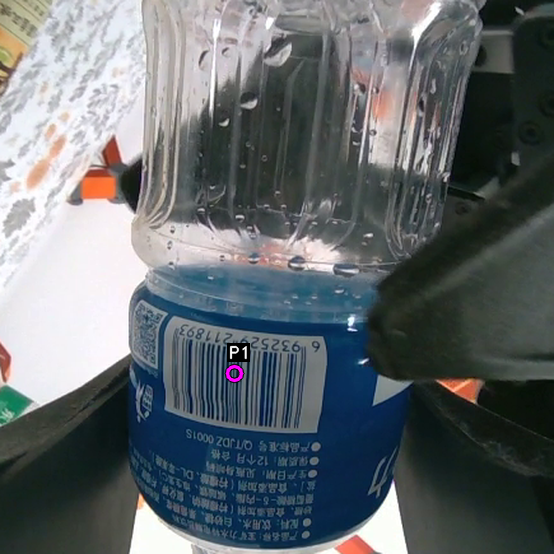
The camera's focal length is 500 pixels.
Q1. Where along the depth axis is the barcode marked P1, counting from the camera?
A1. about 8.2 cm

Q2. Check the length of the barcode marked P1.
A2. about 2.8 cm

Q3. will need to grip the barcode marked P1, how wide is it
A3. about 1.7 cm

